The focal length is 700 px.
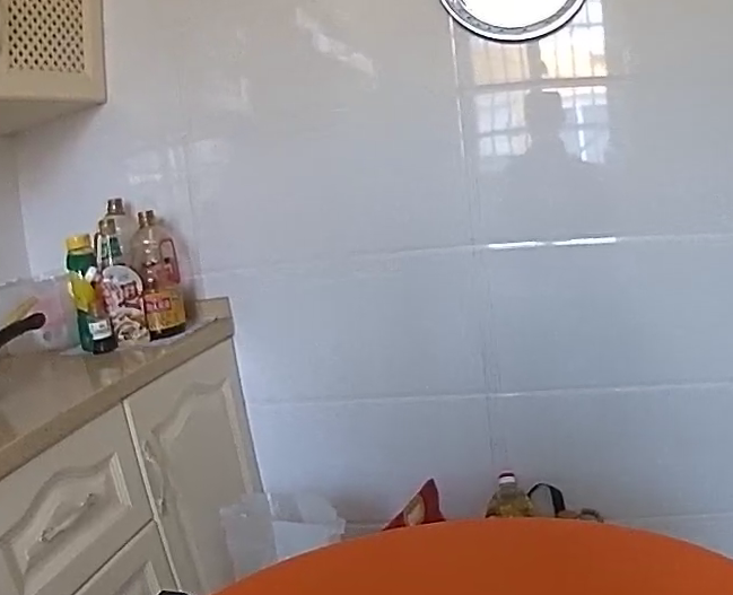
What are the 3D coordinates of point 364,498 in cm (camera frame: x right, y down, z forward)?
(-1.1, 45.2, 153.8)

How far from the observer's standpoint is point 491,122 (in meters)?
1.322

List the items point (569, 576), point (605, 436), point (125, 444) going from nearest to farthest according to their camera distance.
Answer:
point (569, 576)
point (125, 444)
point (605, 436)

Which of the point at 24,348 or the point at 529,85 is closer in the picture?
the point at 529,85

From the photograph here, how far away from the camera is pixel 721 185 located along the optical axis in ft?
3.980

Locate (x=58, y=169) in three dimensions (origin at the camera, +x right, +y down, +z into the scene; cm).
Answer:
(-77.7, -33.5, 161.2)

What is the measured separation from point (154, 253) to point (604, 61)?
98.6 centimetres

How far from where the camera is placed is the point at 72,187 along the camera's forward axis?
1609 millimetres

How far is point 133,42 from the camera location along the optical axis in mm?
1504

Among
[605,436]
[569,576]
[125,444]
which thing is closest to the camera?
[569,576]

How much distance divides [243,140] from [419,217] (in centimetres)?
42.0

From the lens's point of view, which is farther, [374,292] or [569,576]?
[374,292]

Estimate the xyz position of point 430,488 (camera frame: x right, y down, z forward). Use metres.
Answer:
(0.135, 0.411, 1.465)

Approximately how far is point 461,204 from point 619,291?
0.355m

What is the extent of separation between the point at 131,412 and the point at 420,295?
614 millimetres

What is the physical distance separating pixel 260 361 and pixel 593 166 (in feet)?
2.690

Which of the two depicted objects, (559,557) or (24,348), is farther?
(24,348)

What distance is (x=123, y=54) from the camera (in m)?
1.515

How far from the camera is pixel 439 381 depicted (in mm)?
1440

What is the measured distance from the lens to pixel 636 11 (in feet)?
3.943

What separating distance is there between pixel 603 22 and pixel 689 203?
0.395 m

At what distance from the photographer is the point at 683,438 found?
1.315 m

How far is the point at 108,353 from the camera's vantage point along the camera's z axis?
1.369m
